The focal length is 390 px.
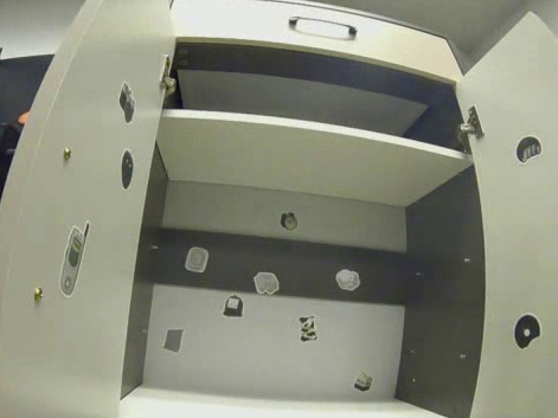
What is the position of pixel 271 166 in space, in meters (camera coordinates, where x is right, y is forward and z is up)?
(-0.009, 0.601, 0.077)

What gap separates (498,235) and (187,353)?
0.529 metres

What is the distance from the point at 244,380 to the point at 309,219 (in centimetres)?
34.5

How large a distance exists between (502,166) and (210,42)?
46.5 centimetres

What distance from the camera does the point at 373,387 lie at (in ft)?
2.102

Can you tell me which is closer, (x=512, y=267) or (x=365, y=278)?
(x=512, y=267)

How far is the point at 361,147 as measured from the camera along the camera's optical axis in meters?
0.529

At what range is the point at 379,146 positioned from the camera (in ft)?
1.713

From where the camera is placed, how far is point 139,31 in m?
0.323

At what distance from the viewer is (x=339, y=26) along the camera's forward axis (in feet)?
1.974

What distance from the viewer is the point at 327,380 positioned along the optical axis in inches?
24.62

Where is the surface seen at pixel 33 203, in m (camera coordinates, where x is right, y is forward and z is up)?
(-0.116, 0.155, 0.008)

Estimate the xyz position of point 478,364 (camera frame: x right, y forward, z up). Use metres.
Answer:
(0.274, 0.411, -0.207)

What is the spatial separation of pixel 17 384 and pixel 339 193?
62.4cm

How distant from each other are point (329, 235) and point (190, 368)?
367 mm

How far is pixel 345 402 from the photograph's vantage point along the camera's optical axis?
0.620 meters

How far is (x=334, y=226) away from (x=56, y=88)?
0.575 m

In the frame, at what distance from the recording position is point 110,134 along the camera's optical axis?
274mm

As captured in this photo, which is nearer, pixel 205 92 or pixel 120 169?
pixel 120 169

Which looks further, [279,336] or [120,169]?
[279,336]

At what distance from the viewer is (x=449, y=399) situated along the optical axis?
445 mm
